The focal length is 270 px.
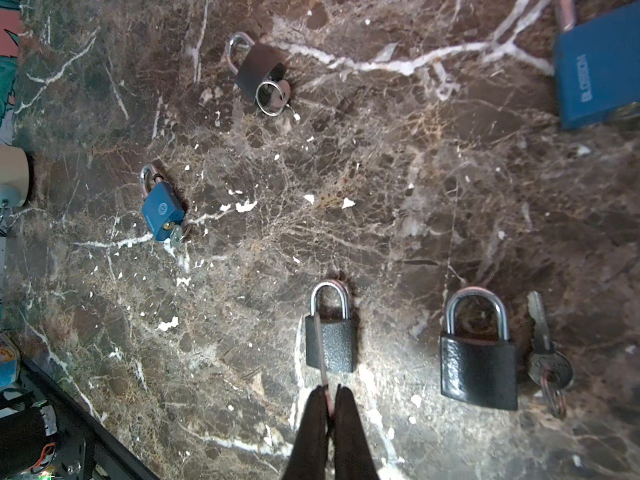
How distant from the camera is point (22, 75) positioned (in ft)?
1.501

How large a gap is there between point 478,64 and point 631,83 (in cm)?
5.9

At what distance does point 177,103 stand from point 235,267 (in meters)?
0.160

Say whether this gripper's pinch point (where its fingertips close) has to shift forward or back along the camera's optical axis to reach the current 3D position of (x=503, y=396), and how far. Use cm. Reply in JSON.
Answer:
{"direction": "forward", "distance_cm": 2.2}

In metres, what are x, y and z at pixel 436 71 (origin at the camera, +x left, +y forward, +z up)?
(-0.063, 0.145, 0.085)

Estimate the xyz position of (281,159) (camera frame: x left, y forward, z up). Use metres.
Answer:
(0.027, 0.195, 0.053)

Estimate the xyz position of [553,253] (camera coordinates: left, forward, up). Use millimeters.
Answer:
(-105, 117, -6)

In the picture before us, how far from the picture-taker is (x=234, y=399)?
0.208 metres

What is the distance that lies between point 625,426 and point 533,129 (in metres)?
0.123

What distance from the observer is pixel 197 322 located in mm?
232

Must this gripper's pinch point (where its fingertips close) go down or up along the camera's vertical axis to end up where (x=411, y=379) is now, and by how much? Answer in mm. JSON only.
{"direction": "down", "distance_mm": 18}

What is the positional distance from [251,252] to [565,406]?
0.193 meters

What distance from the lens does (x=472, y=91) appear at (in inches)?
5.36

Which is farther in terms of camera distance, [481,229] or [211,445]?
[211,445]

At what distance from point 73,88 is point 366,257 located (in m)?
0.449

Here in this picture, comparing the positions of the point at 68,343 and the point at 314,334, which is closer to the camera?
the point at 314,334

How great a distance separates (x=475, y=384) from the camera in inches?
4.67

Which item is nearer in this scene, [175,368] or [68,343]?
[175,368]

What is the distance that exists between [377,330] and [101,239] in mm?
332

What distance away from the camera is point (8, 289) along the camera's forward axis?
0.469 metres

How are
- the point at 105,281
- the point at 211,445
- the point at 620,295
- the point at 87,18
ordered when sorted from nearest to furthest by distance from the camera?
1. the point at 620,295
2. the point at 211,445
3. the point at 105,281
4. the point at 87,18

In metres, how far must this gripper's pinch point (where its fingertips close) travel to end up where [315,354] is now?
0.070

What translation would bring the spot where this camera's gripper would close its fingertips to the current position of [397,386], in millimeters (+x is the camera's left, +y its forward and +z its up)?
(-42, 55, -24)

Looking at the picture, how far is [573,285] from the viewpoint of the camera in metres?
0.113

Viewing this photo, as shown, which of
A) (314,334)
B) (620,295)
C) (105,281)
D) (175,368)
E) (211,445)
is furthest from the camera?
(105,281)

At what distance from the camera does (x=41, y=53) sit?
0.420 metres

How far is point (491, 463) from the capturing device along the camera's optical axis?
0.408 ft
